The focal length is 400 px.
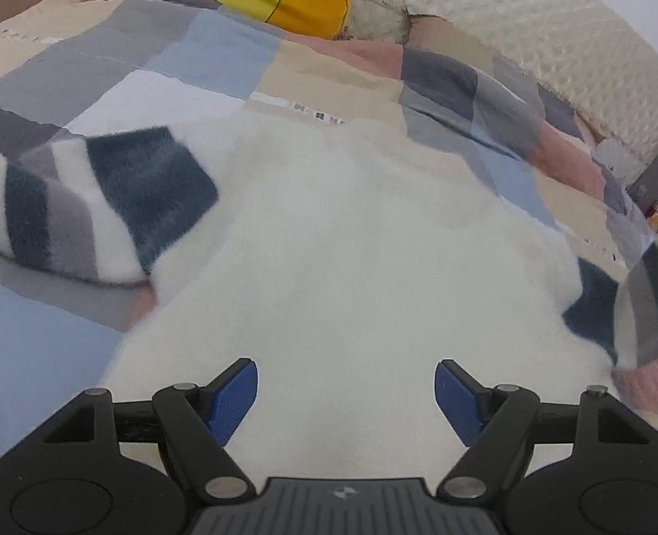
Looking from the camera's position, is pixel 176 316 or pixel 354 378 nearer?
pixel 176 316

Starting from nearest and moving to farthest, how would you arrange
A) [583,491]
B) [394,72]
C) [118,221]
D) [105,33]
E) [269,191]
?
[583,491], [118,221], [269,191], [105,33], [394,72]

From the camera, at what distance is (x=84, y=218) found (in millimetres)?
256

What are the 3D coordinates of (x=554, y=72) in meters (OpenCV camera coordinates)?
(0.662, -0.587, 0.976)

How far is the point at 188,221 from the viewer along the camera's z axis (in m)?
0.294

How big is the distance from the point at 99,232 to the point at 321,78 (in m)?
0.518

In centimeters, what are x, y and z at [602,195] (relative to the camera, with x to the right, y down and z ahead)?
(66.6, -18.1, 82.4)

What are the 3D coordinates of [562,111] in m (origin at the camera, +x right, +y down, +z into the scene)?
(0.661, -0.450, 0.965)

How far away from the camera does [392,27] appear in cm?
95.1

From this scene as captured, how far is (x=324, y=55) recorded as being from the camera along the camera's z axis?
706 millimetres

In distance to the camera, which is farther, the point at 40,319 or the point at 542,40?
the point at 542,40

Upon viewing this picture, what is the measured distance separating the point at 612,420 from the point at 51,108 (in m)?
0.523

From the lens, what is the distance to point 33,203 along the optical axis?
23.2cm

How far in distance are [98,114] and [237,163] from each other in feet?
0.634

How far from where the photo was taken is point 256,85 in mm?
561

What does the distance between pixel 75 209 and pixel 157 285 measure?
0.287ft

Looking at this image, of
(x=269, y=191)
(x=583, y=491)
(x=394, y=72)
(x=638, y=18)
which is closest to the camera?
(x=583, y=491)

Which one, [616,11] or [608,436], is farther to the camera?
[616,11]

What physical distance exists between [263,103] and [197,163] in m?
0.241

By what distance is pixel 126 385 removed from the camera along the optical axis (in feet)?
0.604

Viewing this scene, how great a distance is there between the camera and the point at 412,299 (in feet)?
1.060

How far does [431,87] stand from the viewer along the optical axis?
753 mm

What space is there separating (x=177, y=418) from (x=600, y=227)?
94.4 cm
